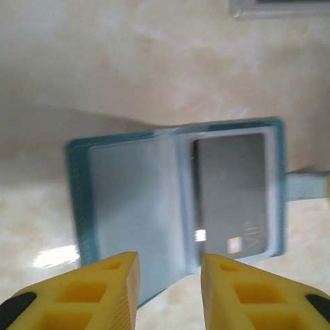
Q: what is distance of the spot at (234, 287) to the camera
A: 6.8cm
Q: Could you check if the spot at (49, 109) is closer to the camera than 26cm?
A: yes
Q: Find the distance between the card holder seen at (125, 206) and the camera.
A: 16.2cm
